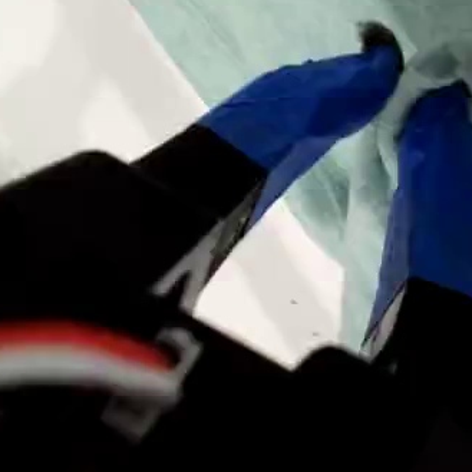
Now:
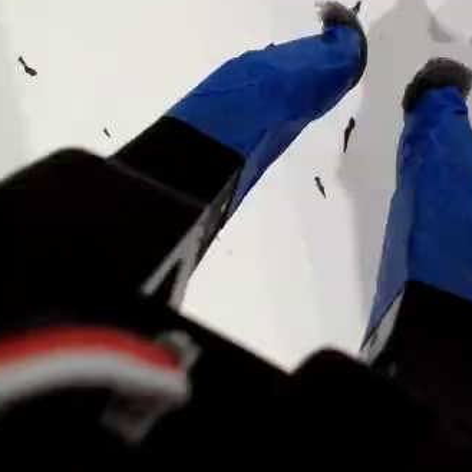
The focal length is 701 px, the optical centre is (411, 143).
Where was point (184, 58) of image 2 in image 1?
out of view
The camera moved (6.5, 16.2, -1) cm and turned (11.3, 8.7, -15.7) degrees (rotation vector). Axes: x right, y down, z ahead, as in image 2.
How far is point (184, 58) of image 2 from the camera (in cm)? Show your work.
Match in image 1: out of view, so can't triangulate
Depth ≈ 22.1 cm
